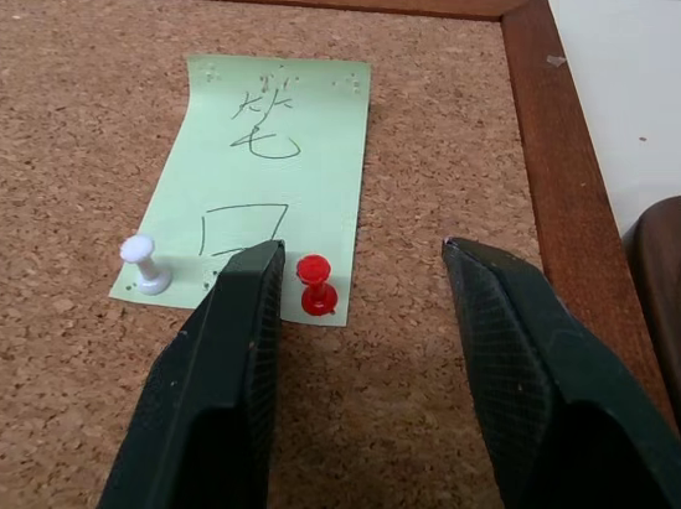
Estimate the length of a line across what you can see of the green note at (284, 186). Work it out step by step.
Actual size ≈ 5.0 cm
Edges: (162, 172), (358, 195)
Size in pixels = √((358 − 162)² + (195 − 172)²) = 197 px
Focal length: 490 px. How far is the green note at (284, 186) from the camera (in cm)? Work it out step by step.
Distance = focal length × actual size / size in pixels = 490 × 5.0 / 197 = 12.4 cm
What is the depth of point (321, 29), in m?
0.168
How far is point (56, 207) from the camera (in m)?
0.117
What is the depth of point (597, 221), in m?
0.114
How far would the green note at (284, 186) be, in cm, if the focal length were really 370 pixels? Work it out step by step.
Distance = focal length × actual size / size in pixels = 370 × 5.0 / 197 = 9.4 cm
